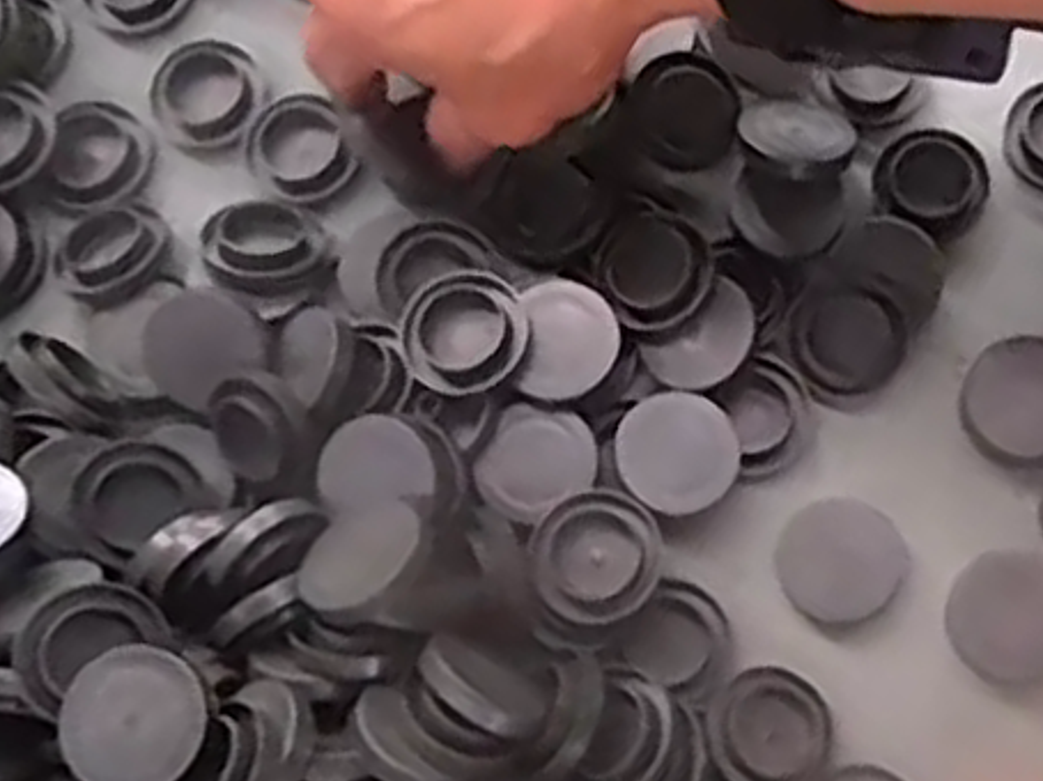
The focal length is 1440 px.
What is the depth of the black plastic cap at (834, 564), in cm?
38.2
